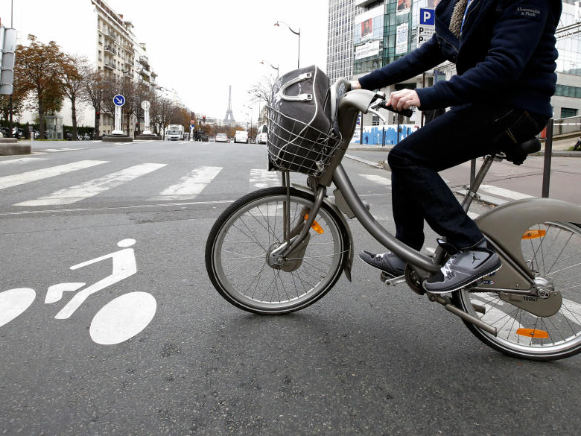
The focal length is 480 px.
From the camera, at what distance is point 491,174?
418 inches

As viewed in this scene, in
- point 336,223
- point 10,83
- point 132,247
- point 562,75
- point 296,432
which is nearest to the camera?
point 296,432

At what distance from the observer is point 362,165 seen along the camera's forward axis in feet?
48.4

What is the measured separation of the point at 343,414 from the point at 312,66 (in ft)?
5.01

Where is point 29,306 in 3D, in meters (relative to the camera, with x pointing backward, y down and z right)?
(-2.76, 0.52, -1.53)

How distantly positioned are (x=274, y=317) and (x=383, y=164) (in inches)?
455

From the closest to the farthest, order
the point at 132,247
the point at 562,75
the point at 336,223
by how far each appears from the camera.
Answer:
the point at 336,223 → the point at 132,247 → the point at 562,75

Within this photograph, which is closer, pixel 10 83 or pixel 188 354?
pixel 188 354

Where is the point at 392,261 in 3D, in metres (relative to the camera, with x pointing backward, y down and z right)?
(-2.52, 0.23, 0.54)

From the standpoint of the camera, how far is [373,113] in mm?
2194

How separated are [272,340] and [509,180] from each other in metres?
8.67

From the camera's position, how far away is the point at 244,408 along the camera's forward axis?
1828mm

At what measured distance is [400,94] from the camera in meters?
2.06

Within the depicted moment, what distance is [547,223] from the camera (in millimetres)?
2299

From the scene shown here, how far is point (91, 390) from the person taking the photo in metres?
1.90

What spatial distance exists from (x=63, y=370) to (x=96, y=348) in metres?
0.22

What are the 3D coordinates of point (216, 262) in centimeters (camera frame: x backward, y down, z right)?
(-264, 25, -41)

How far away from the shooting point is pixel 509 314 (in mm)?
2558

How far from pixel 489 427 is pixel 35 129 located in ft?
195

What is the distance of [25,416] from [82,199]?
17.9ft

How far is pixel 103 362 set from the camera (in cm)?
213

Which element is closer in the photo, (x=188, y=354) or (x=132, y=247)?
(x=188, y=354)

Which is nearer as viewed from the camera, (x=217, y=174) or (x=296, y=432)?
(x=296, y=432)
